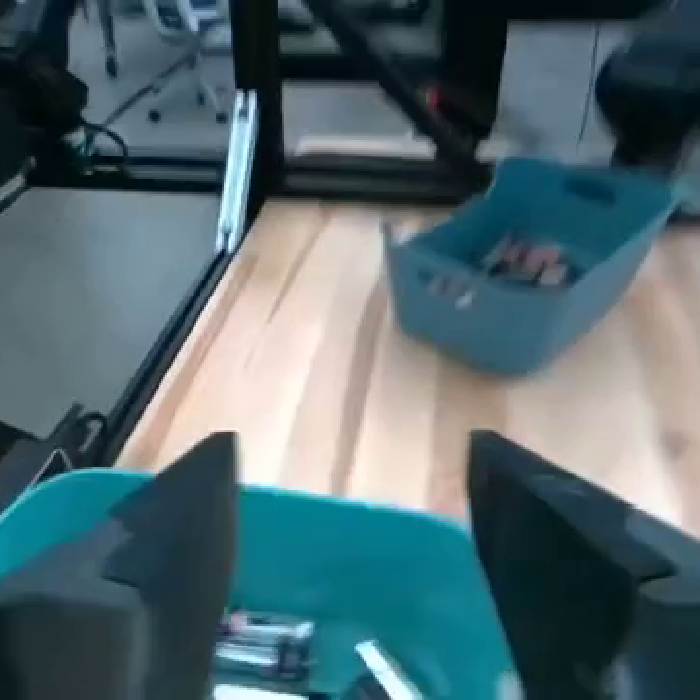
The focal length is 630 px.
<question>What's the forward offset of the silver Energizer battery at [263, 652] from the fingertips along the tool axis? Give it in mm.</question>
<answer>~113 millimeters.</answer>
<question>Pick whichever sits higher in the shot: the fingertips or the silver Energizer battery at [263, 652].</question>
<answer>The fingertips.</answer>
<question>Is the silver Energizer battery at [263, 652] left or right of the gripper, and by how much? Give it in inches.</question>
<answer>Left: 0.8 inches.</answer>
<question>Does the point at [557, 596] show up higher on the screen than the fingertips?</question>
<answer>No.</answer>
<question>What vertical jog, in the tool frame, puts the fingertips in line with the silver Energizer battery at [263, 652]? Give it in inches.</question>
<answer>Down: 6.4 inches.</answer>
